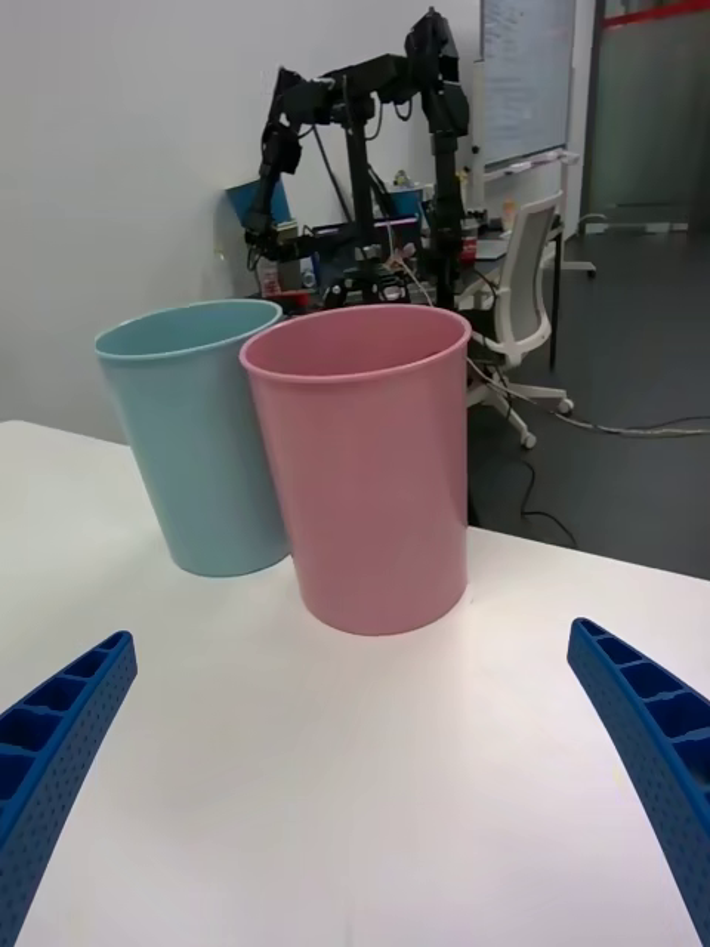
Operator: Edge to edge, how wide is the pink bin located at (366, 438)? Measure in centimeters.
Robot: 14.1 centimeters
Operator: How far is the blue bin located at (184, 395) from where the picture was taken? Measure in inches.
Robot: 17.8 inches
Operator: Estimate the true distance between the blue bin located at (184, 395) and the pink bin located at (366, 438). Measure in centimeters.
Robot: 16.6 centimeters
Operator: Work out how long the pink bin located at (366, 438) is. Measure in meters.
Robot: 0.266 meters
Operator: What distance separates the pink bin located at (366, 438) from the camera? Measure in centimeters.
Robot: 37.0 centimeters
